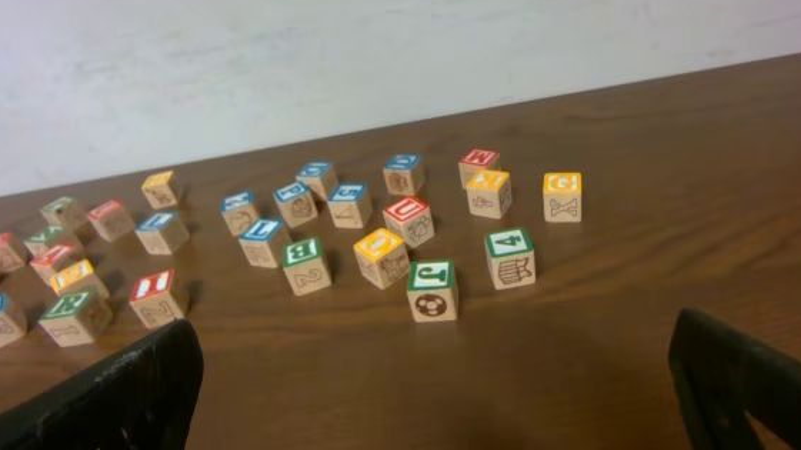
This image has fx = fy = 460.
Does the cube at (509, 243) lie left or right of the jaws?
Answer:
right
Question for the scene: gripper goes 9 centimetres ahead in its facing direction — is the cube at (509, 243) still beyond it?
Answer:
Yes.
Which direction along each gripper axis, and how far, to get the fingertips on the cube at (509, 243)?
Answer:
5.7 centimetres right, then 10.1 centimetres down, then 21.4 centimetres forward.
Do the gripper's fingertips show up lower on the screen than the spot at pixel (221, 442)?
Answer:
No.
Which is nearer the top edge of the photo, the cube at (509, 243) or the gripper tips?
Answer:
The cube at (509, 243).
